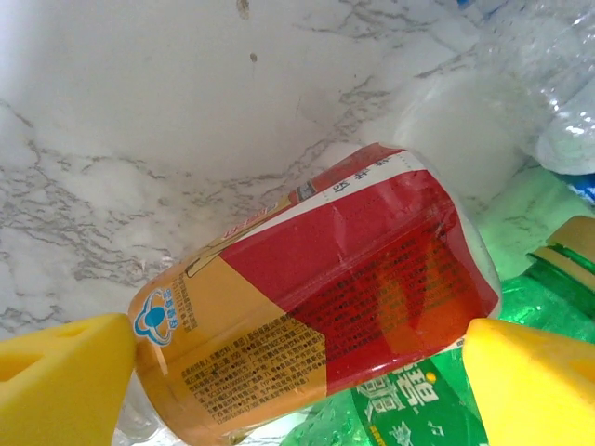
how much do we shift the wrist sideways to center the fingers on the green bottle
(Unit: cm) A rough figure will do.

right 4cm

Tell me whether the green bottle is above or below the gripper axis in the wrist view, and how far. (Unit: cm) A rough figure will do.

down 3cm

